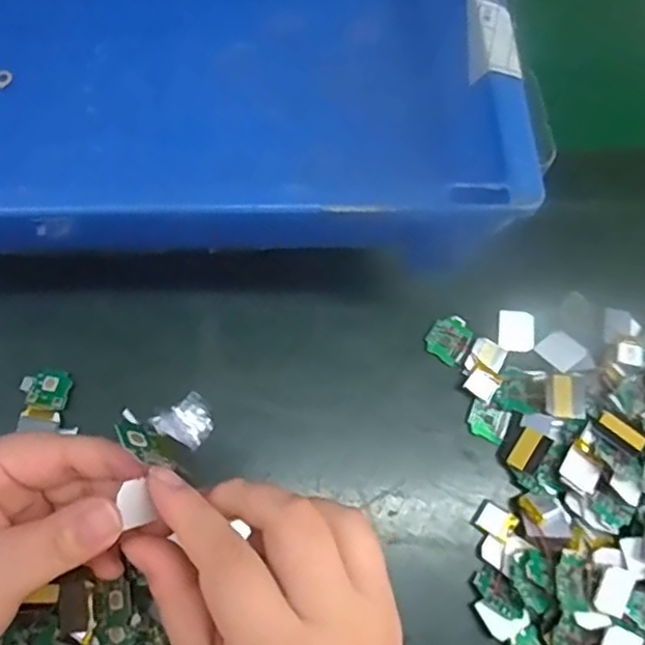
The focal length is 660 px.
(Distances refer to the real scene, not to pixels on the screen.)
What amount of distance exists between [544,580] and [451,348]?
4.62 inches

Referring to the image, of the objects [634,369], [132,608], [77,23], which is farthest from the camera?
[634,369]

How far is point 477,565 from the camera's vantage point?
0.340 meters

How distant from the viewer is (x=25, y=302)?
347mm

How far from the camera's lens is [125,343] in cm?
34.7

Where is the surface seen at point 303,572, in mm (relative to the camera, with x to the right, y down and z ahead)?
(-8, 85, 232)

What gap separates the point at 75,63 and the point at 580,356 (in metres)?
0.303

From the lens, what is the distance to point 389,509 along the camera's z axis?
34.5 cm

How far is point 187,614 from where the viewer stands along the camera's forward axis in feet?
0.794

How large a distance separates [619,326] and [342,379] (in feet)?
0.494

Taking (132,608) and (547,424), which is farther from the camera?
(547,424)

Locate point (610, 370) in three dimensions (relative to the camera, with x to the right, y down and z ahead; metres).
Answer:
(0.147, 0.024, 0.371)

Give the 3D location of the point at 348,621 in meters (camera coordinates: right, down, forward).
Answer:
(0.008, 0.100, 0.232)

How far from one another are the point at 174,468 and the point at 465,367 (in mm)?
175

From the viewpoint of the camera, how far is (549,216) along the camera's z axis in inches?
16.05

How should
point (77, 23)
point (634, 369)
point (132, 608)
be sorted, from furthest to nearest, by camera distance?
point (634, 369), point (77, 23), point (132, 608)

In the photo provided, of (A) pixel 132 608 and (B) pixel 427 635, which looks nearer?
(A) pixel 132 608

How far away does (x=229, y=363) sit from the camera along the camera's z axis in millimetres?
355

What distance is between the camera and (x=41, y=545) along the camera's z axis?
0.750 ft

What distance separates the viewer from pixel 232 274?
1.206 feet

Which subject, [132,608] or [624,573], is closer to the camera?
[132,608]

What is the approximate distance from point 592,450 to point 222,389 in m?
0.185

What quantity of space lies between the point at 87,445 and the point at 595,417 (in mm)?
249
